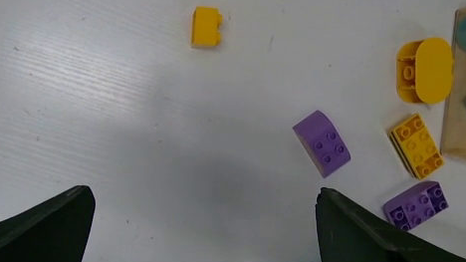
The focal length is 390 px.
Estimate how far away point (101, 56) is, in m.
0.35
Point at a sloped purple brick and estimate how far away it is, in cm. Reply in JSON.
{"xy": [323, 142], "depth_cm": 37.4}
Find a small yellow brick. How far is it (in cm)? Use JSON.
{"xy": [206, 26], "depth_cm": 33.5}
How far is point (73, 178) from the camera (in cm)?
36.4
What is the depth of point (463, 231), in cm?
43.6
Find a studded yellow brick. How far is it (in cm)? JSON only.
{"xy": [416, 145], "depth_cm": 39.3}
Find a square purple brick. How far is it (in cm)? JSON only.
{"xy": [415, 205], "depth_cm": 39.9}
